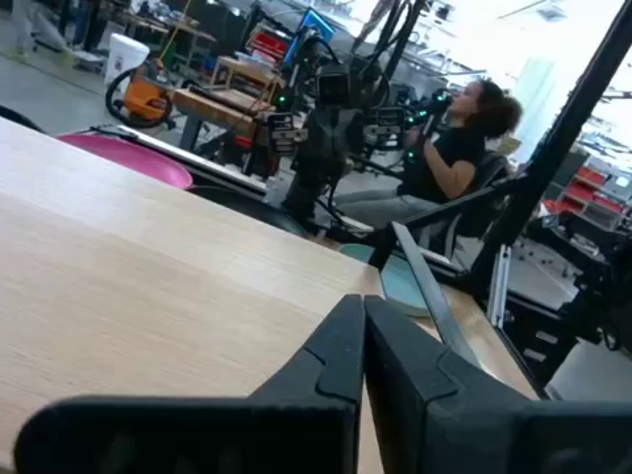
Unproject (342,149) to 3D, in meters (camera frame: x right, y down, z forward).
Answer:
(0.040, -0.129, 0.630)

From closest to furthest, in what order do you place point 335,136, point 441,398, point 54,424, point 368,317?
point 54,424 → point 441,398 → point 368,317 → point 335,136

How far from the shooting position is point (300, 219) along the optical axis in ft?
2.544

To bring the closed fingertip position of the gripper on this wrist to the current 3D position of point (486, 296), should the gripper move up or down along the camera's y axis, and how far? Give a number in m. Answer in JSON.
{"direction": "down", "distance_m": 0.099}

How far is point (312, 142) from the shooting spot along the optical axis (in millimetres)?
623

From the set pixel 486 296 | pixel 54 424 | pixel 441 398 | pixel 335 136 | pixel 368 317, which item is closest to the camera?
pixel 54 424

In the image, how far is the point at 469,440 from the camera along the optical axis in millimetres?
46

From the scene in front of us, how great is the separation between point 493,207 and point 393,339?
0.815m

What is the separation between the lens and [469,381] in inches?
2.45

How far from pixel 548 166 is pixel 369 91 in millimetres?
374

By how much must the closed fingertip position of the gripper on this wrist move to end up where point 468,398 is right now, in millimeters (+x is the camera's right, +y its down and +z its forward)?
(8, 2, -52)

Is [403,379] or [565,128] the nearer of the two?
[403,379]

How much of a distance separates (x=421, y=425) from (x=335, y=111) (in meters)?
0.608

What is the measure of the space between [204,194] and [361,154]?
0.872 feet

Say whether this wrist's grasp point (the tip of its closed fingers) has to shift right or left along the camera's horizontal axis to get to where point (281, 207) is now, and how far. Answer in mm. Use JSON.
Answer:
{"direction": "left", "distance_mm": 76}

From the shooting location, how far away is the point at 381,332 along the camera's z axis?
81 millimetres

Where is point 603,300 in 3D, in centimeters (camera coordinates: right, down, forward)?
(56.4, 12.5, 81.1)

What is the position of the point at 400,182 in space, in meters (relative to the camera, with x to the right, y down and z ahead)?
(0.430, -0.276, 2.146)

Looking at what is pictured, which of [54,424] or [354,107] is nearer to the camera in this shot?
[54,424]

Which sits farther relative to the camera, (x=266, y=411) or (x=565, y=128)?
(x=565, y=128)

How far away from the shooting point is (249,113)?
6.205 ft

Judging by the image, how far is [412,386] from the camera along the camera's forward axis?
0.208ft

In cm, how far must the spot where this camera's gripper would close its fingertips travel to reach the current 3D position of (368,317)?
2.0

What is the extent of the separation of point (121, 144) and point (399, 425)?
30.40 inches

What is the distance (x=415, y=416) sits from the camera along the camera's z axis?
0.207ft

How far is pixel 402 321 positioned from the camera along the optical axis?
0.085 m
